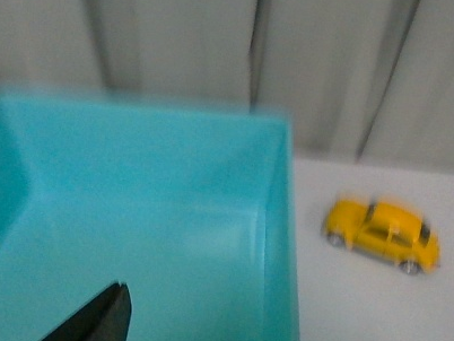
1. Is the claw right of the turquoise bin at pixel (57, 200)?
Yes.
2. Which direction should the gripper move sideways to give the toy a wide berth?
Left.
